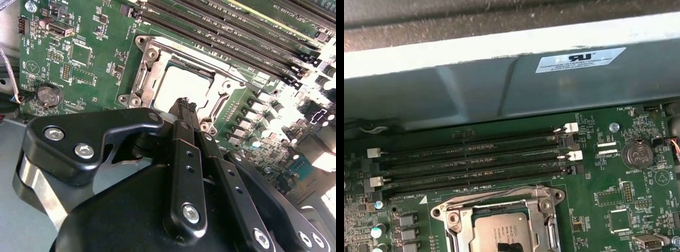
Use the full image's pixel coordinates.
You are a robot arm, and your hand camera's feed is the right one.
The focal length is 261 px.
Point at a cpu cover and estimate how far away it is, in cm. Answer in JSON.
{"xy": [543, 226], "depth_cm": 19.2}
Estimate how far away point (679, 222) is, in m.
0.198
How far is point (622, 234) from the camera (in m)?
0.201
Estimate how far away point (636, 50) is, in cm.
9.5
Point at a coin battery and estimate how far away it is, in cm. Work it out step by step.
Pixel: (637, 155)
Endpoints: (624, 162), (651, 148)
Span in pixels = √((651 − 624)² + (162 − 148)²) = 30 px
Real span ≈ 2.3 cm
Depth = focal length × real span ÷ span in pixels = 261 × 2.3 ÷ 30 = 20.0 cm
